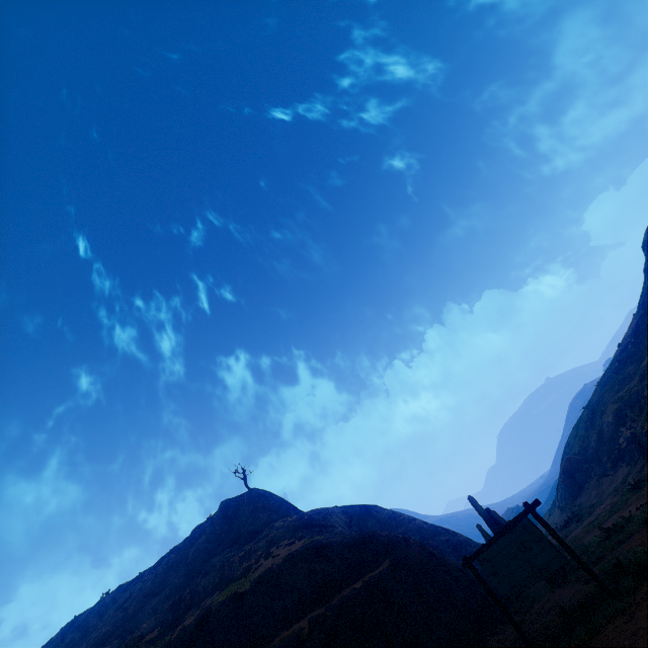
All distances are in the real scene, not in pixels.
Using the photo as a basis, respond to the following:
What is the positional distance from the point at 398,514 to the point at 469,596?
2347 cm

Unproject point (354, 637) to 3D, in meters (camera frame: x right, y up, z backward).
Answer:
(1.00, -10.13, -10.48)

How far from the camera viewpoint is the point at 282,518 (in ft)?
109

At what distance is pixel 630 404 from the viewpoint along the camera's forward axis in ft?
89.4

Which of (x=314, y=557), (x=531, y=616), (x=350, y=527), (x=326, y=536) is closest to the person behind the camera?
(x=531, y=616)

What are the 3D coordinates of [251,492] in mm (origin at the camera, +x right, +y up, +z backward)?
(-8742, -20357, -39125)

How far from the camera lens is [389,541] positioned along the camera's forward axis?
16.2m

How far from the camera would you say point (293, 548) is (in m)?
19.1

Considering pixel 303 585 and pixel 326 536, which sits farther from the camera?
pixel 326 536

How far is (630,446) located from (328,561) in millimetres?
24629

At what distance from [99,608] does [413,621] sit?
4251 cm

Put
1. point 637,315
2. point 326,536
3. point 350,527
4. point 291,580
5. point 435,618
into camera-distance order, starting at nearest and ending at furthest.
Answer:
point 435,618 → point 291,580 → point 326,536 → point 350,527 → point 637,315

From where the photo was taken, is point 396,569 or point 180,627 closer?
point 396,569

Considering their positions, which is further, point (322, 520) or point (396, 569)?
point (322, 520)

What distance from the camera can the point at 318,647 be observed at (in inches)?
404

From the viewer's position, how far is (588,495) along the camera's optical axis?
94.0ft

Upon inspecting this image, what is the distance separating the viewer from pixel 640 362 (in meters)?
33.5

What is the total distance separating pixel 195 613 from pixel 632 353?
46924mm

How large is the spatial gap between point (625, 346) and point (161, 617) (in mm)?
52012

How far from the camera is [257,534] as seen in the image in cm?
3133

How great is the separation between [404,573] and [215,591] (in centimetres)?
1402

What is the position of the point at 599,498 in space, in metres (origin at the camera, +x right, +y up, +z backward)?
(21.18, -13.41, -24.88)

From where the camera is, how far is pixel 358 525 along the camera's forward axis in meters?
31.7
